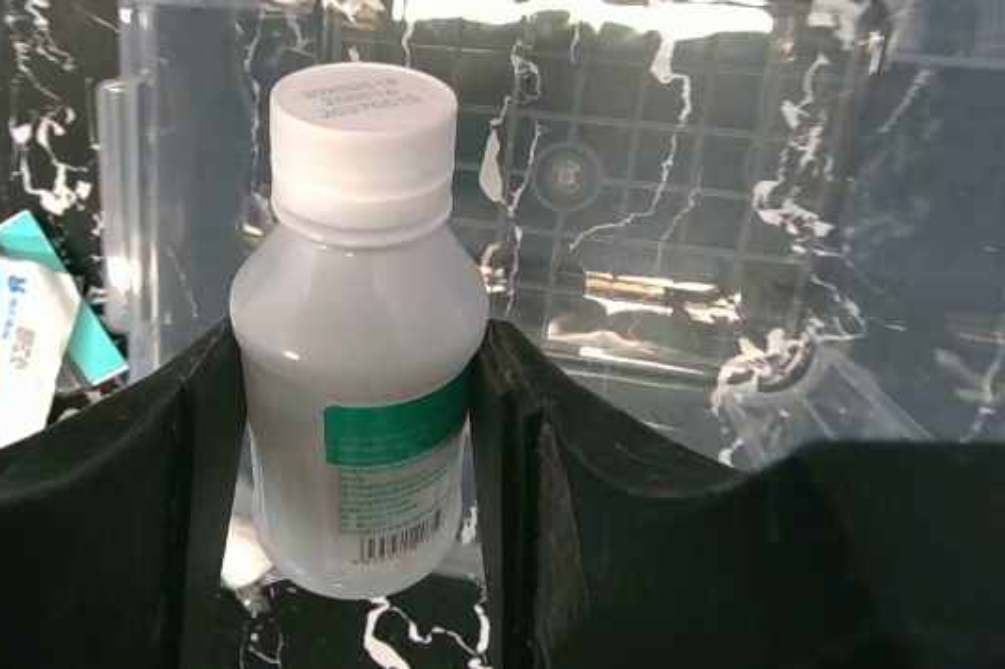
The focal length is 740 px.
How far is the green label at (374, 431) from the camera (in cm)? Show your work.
Real span ≈ 2.6 cm
Endpoints: (324, 446), (465, 406)
Apparent span = √((465 − 324)² + (446 − 406)²) = 147 px
Depth = focal length × real span / apparent span = 740 × 2.6 / 147 = 13.1 cm
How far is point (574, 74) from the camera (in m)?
0.265
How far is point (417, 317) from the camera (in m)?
0.117
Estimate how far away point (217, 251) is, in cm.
29.2
